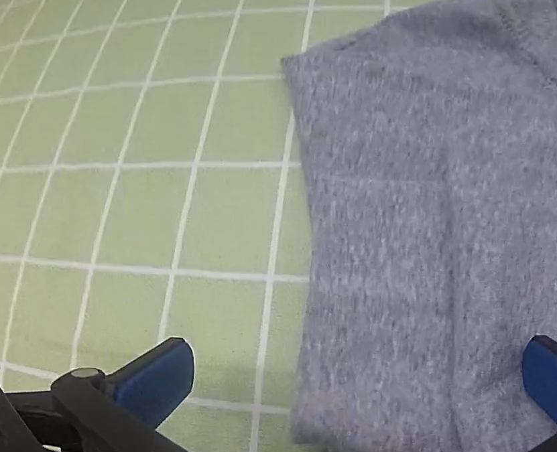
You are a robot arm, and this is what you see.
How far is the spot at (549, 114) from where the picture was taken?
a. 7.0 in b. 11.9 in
a.
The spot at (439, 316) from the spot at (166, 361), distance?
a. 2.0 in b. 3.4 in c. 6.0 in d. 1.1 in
b.
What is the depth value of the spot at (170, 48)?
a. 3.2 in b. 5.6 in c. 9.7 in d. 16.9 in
c.
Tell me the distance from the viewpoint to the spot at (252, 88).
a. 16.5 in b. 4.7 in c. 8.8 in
c.
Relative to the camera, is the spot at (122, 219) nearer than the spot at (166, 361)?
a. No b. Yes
a.
